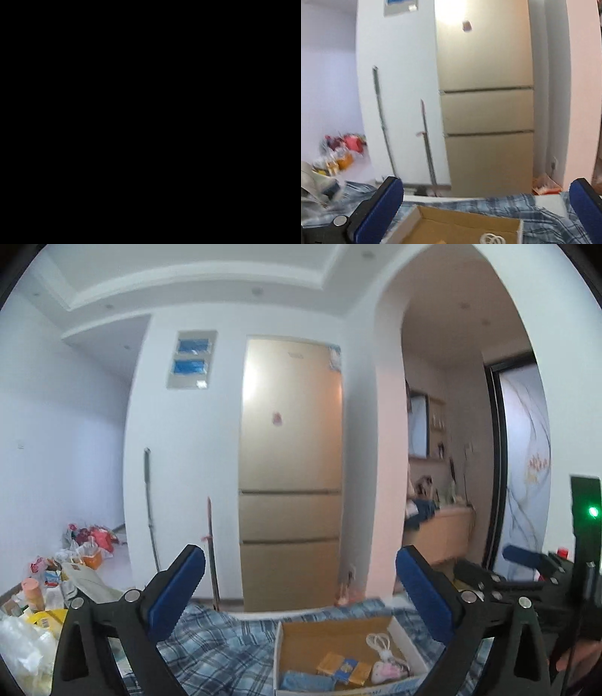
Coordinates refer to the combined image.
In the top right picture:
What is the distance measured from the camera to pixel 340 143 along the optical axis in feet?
8.446

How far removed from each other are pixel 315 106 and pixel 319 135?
420mm

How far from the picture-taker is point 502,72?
0.995 m

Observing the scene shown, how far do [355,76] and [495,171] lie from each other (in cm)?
314.0

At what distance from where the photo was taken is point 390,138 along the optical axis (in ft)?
5.845

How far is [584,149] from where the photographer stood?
107.7 centimetres

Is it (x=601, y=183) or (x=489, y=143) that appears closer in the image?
(x=489, y=143)

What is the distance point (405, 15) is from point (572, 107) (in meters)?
1.470

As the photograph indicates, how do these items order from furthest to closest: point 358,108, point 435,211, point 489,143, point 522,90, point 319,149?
point 358,108 > point 319,149 > point 489,143 > point 522,90 > point 435,211

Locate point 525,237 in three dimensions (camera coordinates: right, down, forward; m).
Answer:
(0.139, 0.234, 0.329)

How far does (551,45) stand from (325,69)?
3.050 metres

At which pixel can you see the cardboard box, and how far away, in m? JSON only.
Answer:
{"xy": [453, 232], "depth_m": 0.375}

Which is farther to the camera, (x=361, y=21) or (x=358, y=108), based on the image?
(x=358, y=108)

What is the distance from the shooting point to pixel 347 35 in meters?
2.929

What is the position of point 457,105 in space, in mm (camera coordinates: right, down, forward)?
(32, -90, 1083)

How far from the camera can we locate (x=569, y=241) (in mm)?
250

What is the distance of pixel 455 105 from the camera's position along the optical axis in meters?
1.086

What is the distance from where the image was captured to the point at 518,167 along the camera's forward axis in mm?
1102
